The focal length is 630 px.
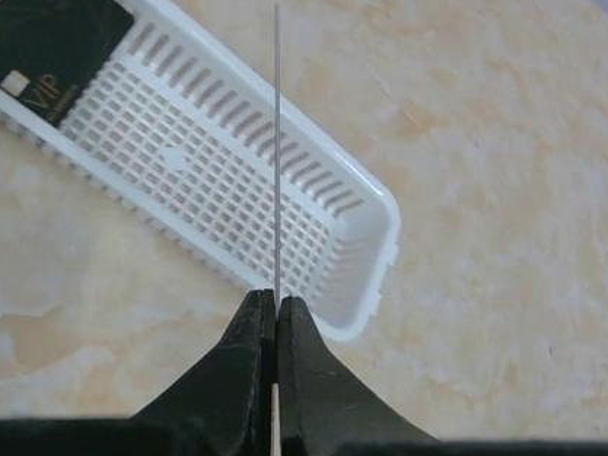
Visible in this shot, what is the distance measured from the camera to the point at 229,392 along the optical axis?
86mm

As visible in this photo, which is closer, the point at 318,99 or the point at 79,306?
the point at 79,306

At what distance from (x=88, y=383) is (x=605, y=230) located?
1.667 ft

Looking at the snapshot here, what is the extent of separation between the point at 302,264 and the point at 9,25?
209mm

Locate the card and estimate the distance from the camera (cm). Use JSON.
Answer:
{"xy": [45, 35], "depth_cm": 30.2}

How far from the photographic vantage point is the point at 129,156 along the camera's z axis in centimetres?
33.9

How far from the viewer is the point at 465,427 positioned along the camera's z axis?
0.449m

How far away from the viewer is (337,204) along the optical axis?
41.1 centimetres

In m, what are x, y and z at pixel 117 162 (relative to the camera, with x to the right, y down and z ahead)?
(-0.101, -0.035, 0.334)

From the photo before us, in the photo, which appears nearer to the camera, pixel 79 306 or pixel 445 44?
pixel 79 306

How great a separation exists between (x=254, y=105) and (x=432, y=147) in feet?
0.599

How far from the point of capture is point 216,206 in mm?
365

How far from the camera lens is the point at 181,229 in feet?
1.006

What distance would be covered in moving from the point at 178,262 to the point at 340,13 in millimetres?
234

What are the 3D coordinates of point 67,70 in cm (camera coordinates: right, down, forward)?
(-11.7, -7.8, 30.5)

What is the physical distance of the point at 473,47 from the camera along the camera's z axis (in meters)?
0.553

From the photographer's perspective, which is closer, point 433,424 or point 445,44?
point 433,424

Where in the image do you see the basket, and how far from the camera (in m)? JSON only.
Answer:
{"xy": [375, 273], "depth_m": 0.377}

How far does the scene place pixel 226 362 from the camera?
0.098 m
